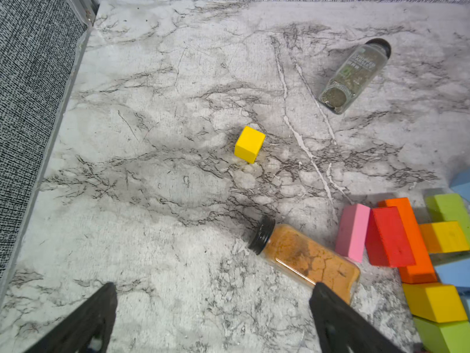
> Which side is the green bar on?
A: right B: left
A
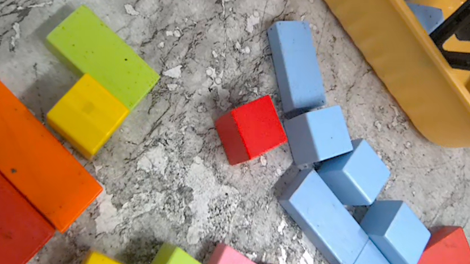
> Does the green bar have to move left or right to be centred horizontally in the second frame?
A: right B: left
A
